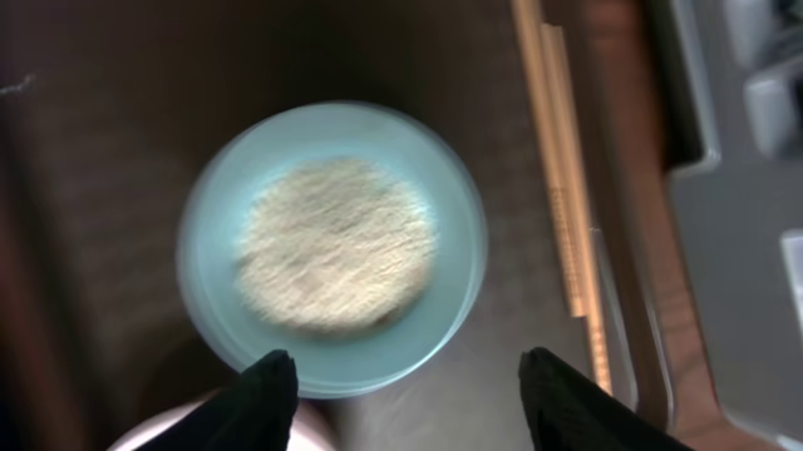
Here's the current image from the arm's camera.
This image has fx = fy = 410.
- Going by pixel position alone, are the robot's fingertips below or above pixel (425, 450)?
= above
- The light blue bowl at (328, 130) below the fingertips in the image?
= no
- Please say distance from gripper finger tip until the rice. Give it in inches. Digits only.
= 4.3
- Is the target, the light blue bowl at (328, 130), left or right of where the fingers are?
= left
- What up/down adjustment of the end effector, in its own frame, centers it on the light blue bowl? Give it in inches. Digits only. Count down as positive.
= -1.1
